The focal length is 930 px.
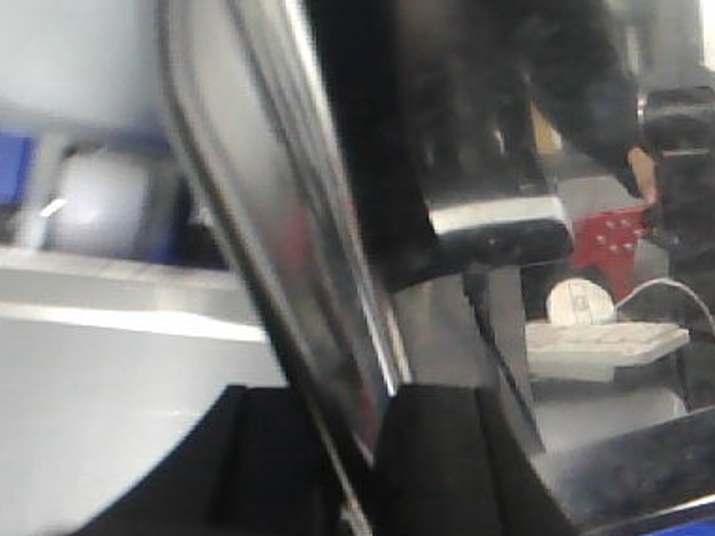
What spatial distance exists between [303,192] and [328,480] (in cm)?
6.5

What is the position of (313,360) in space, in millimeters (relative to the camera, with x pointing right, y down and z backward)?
(-5, 11, -111)

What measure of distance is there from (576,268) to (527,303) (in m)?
0.012

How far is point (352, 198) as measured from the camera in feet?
0.535

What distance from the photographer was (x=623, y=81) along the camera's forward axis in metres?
0.176

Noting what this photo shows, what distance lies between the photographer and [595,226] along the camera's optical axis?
18.4 cm

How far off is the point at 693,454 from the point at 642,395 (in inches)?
0.68

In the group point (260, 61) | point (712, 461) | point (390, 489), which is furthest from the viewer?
point (712, 461)

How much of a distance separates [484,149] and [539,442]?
0.073 m

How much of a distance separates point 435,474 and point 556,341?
4.13 inches

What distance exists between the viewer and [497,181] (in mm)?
175

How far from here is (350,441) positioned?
0.105m

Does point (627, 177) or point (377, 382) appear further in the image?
point (627, 177)

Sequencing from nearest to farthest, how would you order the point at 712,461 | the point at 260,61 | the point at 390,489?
1. the point at 390,489
2. the point at 260,61
3. the point at 712,461

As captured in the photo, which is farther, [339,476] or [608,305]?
[608,305]

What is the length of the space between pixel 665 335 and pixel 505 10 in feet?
0.257

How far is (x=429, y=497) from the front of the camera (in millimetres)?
90

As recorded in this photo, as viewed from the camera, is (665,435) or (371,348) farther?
(665,435)

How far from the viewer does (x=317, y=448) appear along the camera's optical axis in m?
0.101

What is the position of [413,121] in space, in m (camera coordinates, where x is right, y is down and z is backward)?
(0.010, -0.027, -0.168)

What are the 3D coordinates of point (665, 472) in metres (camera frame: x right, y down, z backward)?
(0.068, 0.045, -0.209)

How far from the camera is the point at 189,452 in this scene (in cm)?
9.5

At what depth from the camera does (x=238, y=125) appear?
132mm
